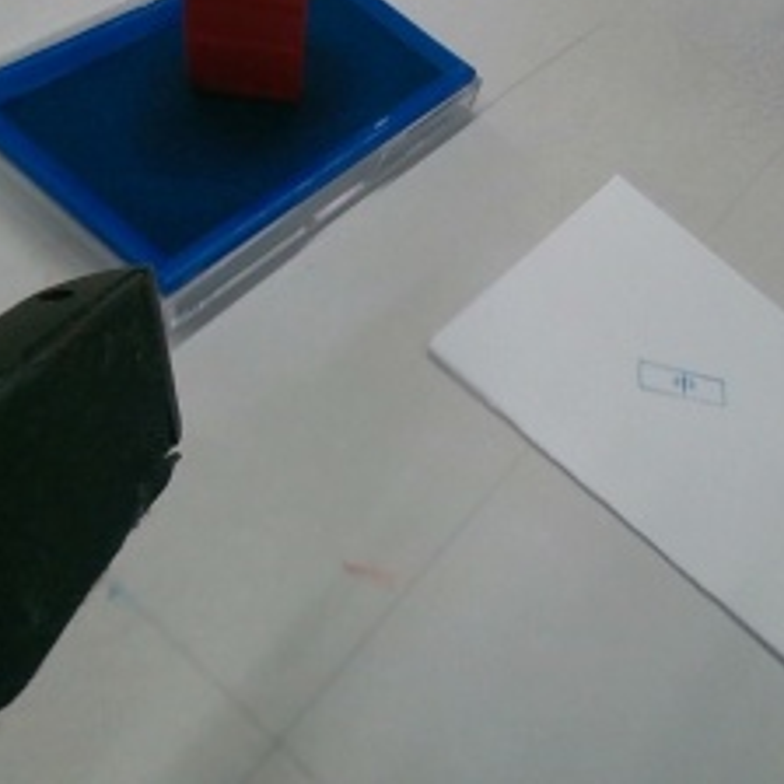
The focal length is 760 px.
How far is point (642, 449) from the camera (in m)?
0.23
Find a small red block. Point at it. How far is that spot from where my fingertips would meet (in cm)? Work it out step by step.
Where the fingertips would meet: pixel (530, 331), depth ~ 10.8 cm
Small red block: pixel (246, 15), depth ~ 20.4 cm
Ahead = object depth - fingertip depth = 20.4 - 10.8 = 9.6 cm
Right of the fingertips ~ -7.2 cm
Down from the fingertips ~ -8.9 cm
Total distance = sqrt(ahead**2 + right**2 + down**2) = sqrt(9.6**2 + (-7.2)**2 + (-8.9)**2) = 14.9 cm
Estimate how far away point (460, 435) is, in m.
0.21
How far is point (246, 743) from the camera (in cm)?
16.2
